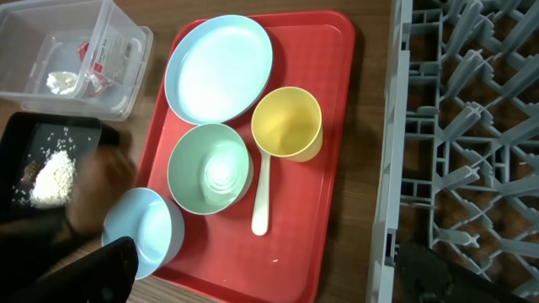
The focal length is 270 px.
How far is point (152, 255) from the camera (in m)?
0.391
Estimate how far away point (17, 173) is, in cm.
54.4
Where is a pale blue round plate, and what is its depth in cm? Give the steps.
Pixel: (221, 59)
Opposite edges: (176, 113), (261, 27)
Apparent size = sqrt((261 - 176)^2 + (113 - 27)^2) = 121 px
Physical size ≈ 18.6 cm
Distance = focal length * physical size / apparent size = 270 * 18.6 / 121 = 41.5 cm
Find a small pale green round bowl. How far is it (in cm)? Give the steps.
Pixel: (210, 163)
Opposite edges: (169, 188), (246, 149)
Apparent size = sqrt((246 - 169)^2 + (188 - 149)^2) = 86 px
Physical size ≈ 11.5 cm
Distance = focal length * physical size / apparent size = 270 * 11.5 / 86 = 36.1 cm
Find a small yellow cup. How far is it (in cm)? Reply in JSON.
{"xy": [287, 116], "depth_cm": 34.2}
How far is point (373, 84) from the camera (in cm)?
35.4
